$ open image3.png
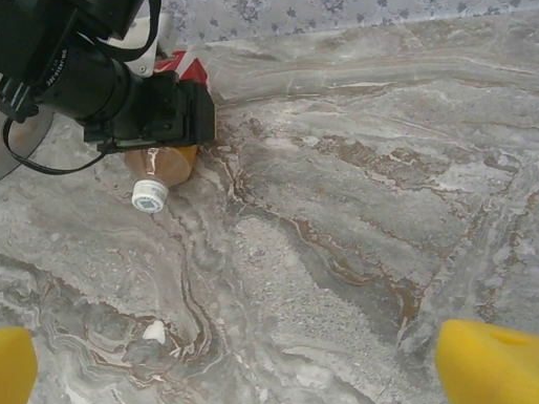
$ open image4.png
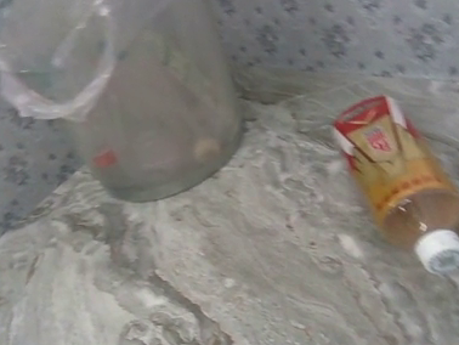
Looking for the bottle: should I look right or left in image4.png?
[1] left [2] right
[2]
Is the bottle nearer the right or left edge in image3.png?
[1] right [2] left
[2]
